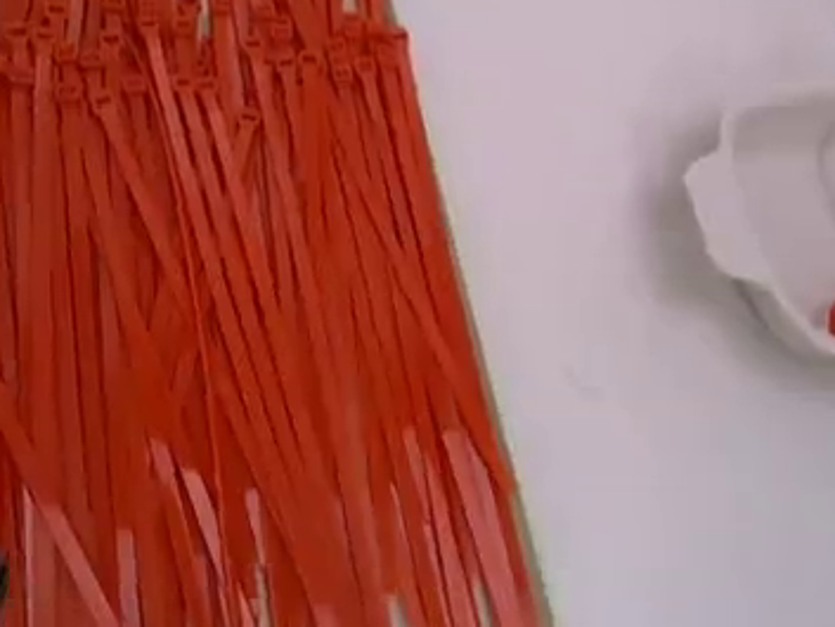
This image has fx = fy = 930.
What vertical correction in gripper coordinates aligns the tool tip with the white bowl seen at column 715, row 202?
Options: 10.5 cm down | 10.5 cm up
10.5 cm down
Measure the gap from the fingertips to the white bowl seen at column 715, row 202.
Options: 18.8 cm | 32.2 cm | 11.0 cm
32.2 cm
